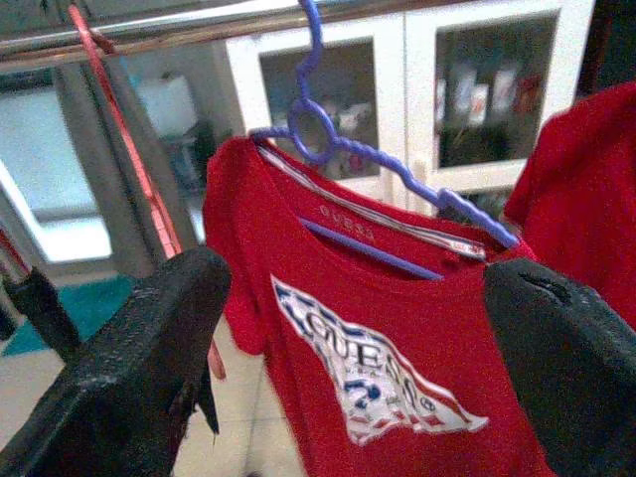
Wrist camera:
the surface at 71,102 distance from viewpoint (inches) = 40.9
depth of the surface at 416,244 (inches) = 10.1
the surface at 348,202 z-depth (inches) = 11.0
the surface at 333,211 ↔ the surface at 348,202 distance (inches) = 0.8
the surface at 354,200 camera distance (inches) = 10.8
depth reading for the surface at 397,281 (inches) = 11.0
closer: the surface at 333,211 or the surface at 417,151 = surface at 333,211
